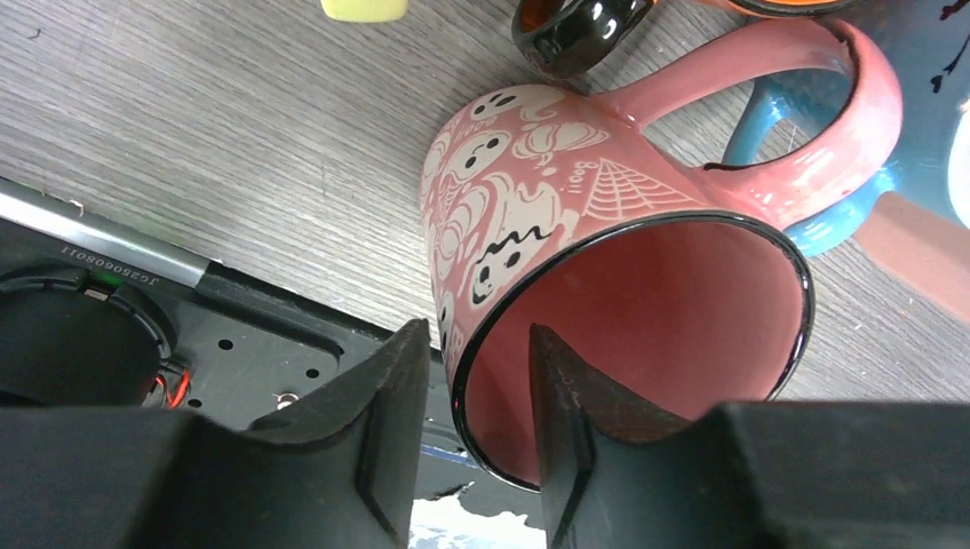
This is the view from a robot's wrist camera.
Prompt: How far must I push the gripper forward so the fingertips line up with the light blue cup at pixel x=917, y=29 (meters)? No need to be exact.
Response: The light blue cup at pixel x=917, y=29 lies ahead of the gripper tips, along the gripper axis, by 0.04 m.

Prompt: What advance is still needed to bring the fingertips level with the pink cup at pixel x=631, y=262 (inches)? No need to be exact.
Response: The remaining forward travel before the fingers are even with the pink cup at pixel x=631, y=262 is 1 in.

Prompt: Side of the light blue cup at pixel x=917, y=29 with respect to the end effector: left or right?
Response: Relative to my fingers, the light blue cup at pixel x=917, y=29 is on my right.

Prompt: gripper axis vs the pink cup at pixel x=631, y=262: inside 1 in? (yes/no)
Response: no

